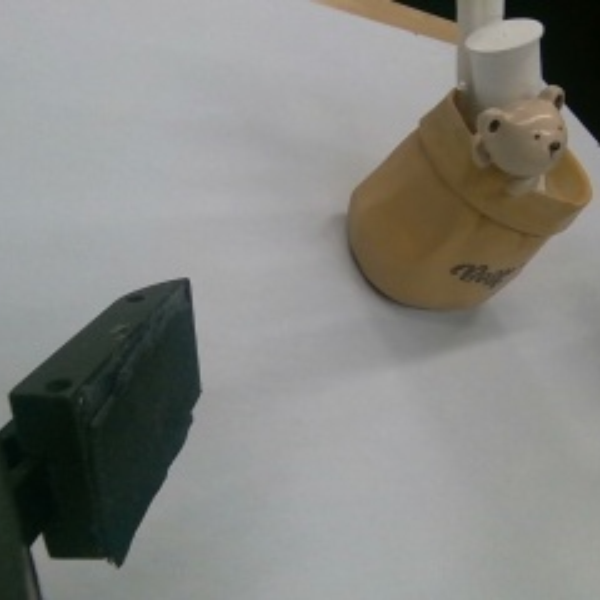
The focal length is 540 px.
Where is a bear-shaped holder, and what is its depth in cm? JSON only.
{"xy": [446, 233], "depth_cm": 21.5}
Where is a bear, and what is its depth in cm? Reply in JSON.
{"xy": [521, 136], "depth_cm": 18.0}
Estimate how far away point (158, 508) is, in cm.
14.5
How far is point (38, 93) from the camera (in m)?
0.214
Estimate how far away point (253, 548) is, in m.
0.151
